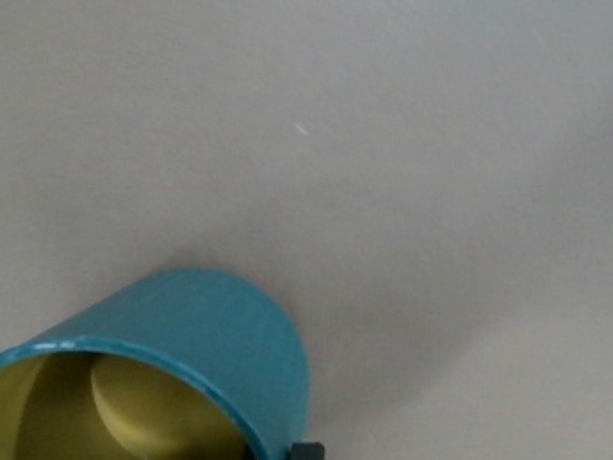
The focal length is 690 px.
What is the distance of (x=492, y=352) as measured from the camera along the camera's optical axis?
0.234 meters

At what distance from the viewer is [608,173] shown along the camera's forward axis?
0.221 m

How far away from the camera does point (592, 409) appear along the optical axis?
23.5 centimetres

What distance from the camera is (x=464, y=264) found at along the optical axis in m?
0.229

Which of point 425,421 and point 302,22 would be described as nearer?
point 302,22

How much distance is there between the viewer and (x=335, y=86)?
0.222m

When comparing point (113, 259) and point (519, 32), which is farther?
point (113, 259)

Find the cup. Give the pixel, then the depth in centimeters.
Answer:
[113,423], 21.9 centimeters

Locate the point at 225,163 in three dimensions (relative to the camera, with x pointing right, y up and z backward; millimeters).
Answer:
(-27, 22, -228)

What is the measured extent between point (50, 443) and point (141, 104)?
10.7cm

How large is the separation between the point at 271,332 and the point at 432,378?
0.220 ft

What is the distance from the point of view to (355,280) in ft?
0.762

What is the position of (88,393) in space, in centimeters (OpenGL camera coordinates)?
(-6.8, -5.1, -21.7)

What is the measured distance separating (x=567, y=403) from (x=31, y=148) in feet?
0.662

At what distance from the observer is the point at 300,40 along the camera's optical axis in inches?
8.65

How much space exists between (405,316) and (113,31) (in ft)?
0.440

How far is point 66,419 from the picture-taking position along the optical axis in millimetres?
203
